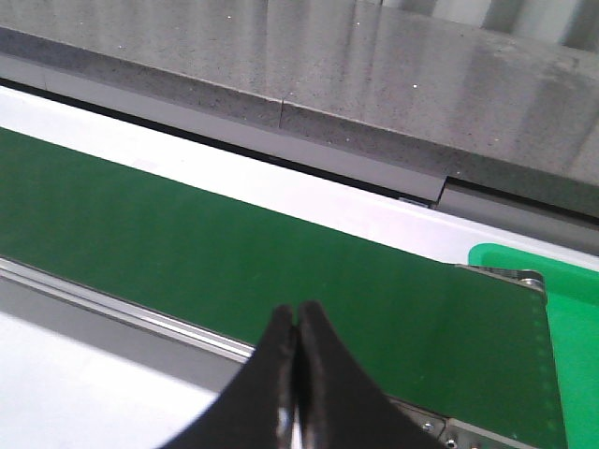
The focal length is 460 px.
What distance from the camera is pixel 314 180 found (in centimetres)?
61.5

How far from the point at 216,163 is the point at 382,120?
22.2cm

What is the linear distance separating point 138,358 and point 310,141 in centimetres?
33.9

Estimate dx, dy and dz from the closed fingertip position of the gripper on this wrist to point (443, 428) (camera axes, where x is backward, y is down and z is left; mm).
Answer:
(-179, 105, -90)

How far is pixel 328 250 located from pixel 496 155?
26.1 cm

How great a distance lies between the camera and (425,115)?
1.965ft

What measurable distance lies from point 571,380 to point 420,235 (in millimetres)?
209

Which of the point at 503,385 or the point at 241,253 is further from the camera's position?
the point at 241,253

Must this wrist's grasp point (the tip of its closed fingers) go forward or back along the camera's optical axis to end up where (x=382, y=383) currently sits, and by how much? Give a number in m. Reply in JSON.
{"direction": "forward", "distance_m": 0.192}

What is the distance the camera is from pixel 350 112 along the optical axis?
575 millimetres

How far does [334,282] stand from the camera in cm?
37.6

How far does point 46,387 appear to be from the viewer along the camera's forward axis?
34.4 centimetres

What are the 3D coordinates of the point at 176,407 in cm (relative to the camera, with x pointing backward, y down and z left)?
(-34.7, 14.5, 9.0)

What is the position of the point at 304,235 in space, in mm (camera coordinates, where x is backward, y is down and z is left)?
(-418, 20, -7)

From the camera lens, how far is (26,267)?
0.346 metres

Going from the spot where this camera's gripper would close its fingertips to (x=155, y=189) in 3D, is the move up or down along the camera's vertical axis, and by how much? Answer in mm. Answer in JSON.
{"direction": "up", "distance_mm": 55}

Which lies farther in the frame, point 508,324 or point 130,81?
point 130,81

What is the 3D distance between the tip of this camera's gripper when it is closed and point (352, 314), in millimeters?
243

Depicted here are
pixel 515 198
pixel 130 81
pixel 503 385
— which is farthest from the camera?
pixel 130 81

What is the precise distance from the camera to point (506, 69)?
0.800m

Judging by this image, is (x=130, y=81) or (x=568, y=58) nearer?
(x=130, y=81)

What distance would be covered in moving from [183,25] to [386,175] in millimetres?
407

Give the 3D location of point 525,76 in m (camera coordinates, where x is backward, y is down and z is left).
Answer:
(-0.786, -0.233, -0.387)

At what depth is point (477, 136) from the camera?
572 mm

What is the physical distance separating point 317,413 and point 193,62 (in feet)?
2.046

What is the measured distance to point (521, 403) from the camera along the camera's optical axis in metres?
0.310

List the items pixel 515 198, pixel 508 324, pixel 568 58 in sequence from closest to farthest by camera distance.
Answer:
pixel 508 324 < pixel 515 198 < pixel 568 58
